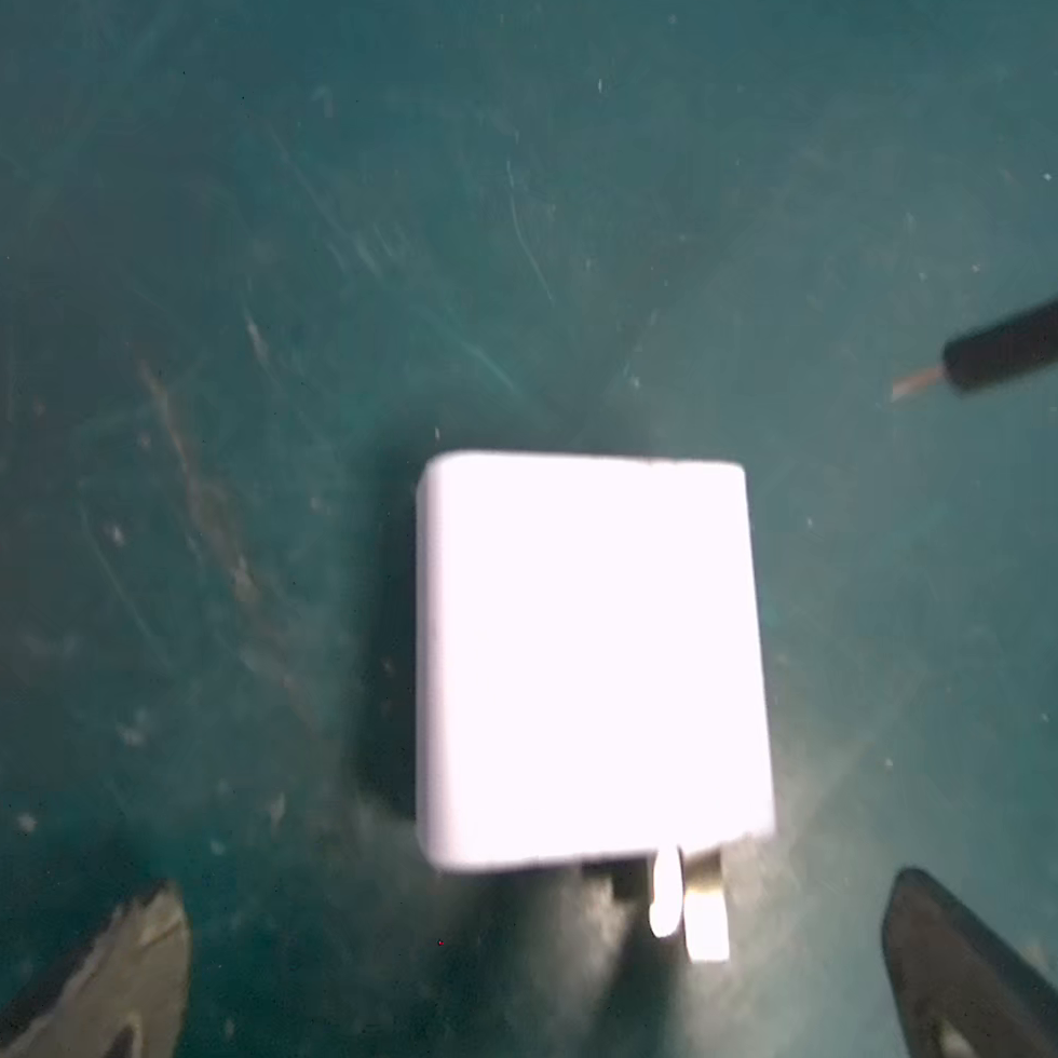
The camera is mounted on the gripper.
Give your best guess for how wide the white charger cube @ (588, 656) is. Measure in inches. Number only.
1.9
how far away is the white charger cube @ (588, 656) from the camera in this shot
Measure in inches. Number only.
3.8
